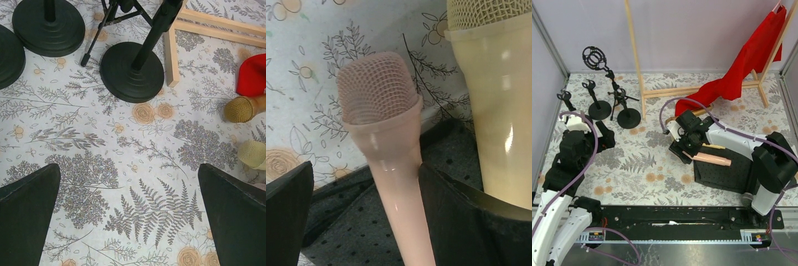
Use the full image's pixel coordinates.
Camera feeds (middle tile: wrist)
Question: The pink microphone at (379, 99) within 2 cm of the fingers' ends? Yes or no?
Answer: No.

